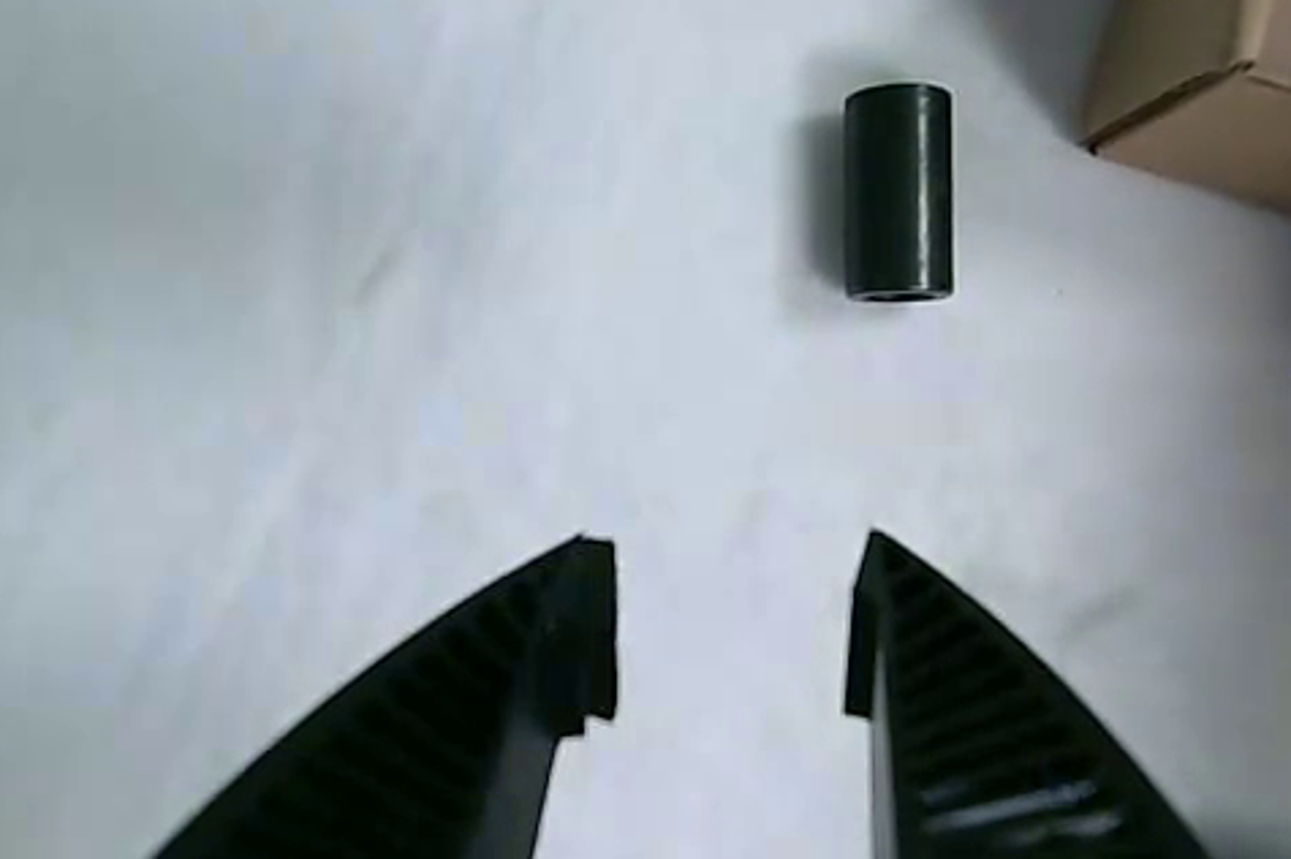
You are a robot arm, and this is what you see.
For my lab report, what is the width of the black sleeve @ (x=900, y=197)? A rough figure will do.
~19 mm

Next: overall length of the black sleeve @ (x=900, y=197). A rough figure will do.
~37 mm

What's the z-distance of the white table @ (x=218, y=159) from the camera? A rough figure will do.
~217 mm

